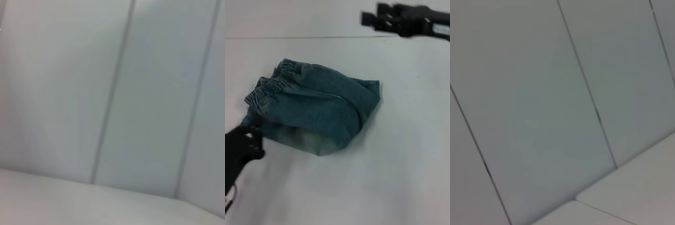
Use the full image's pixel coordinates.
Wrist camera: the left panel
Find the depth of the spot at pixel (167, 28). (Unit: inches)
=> 49.9 inches.
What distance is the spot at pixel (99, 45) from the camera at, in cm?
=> 113.6 centimetres.
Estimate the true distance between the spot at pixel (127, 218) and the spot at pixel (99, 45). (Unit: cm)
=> 59.4 centimetres.
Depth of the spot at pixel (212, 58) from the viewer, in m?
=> 1.373 metres.
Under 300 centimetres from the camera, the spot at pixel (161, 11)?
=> Yes.
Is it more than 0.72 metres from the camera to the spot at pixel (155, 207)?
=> Yes.
